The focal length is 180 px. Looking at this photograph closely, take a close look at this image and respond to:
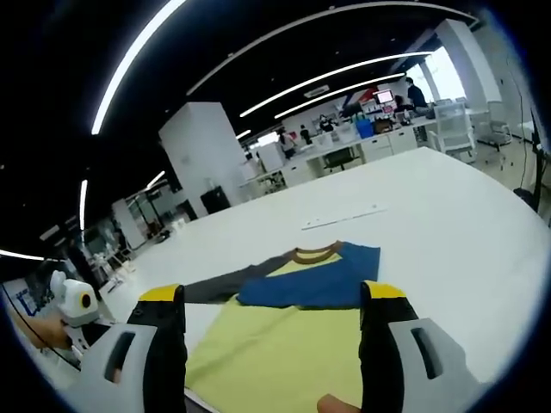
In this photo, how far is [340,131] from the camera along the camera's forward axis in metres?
2.199

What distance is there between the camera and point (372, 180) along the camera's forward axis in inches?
28.03

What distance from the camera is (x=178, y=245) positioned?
3.536ft

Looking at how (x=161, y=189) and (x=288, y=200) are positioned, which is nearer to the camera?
(x=288, y=200)

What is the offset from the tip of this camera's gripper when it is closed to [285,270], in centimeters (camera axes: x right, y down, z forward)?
(2.3, 10.2, 30.2)

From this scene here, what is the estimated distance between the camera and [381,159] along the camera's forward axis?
90.0 cm

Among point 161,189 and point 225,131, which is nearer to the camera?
point 225,131

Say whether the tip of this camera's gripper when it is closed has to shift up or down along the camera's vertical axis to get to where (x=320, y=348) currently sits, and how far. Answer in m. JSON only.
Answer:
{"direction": "down", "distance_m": 0.156}

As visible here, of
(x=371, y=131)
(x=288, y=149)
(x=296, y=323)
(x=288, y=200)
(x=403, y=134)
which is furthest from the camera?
(x=288, y=149)

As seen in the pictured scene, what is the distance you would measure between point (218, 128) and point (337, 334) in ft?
11.895

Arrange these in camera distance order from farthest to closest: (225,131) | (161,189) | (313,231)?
(161,189) → (225,131) → (313,231)

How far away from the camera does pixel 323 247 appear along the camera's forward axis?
1.507 ft

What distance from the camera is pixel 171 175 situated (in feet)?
11.151

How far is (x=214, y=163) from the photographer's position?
2950 millimetres

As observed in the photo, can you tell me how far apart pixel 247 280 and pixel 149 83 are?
3.050m

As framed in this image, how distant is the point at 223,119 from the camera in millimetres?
3393

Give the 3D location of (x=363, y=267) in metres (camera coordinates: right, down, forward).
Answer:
(0.184, 0.120, 0.316)

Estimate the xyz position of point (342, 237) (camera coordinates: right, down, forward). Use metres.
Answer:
(0.190, 0.081, 0.460)

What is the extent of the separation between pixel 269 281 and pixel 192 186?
324.0 centimetres

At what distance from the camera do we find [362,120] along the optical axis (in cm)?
203.3

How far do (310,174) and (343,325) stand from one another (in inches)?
92.51

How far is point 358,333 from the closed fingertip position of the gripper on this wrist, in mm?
189

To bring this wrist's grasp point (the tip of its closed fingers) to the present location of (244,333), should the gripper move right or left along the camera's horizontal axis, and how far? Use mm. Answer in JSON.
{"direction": "left", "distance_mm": 64}

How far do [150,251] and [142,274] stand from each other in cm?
56.5

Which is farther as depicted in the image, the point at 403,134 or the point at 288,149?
the point at 288,149

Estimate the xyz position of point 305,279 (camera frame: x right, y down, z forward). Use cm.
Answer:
(7.3, 15.6, 36.7)

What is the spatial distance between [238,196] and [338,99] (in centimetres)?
542.4
